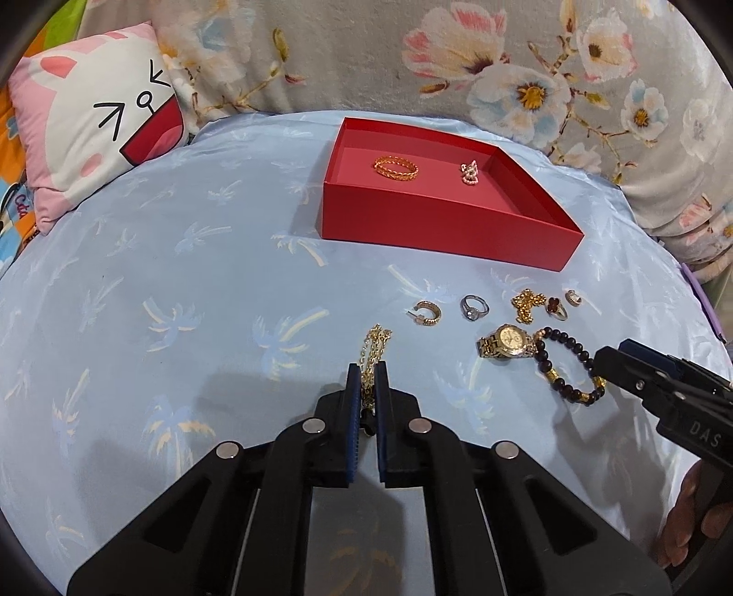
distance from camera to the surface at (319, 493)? 9.8cm
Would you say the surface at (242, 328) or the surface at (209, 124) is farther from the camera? the surface at (209, 124)
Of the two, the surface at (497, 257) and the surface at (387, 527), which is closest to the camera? the surface at (387, 527)
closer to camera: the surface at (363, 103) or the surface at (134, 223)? the surface at (134, 223)
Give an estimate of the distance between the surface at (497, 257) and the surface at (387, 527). 21.8cm
